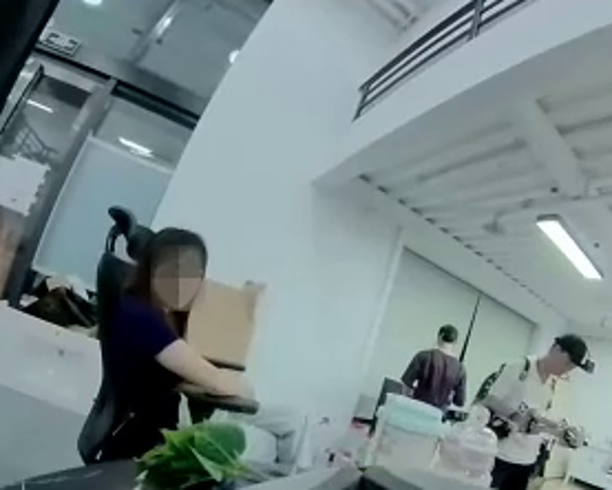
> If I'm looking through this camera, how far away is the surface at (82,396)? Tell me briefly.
Roughly 1.90m from the viewpoint.
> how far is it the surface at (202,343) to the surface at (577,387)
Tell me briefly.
Close to 5.98m.
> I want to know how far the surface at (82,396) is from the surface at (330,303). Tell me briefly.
Looks like 2.22m.
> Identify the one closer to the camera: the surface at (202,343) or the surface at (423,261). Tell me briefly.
Closer: the surface at (202,343)
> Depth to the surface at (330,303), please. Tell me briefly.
I'd estimate 3.21m.
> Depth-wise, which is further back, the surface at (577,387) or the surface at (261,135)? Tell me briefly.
I think the surface at (577,387).
